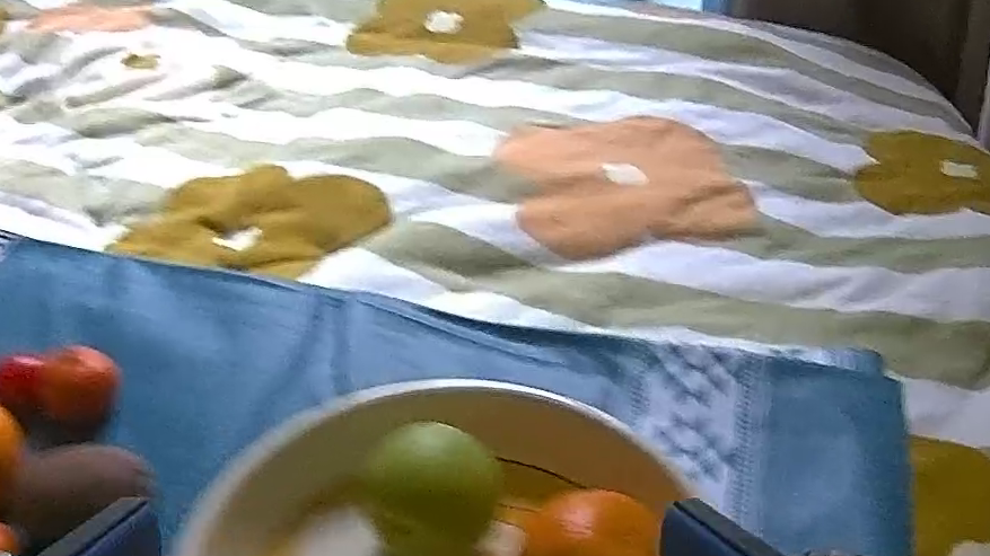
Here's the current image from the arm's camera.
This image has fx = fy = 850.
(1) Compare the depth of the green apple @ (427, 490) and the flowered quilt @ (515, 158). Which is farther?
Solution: The flowered quilt.
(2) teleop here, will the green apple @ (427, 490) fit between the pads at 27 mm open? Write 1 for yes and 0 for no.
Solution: 0
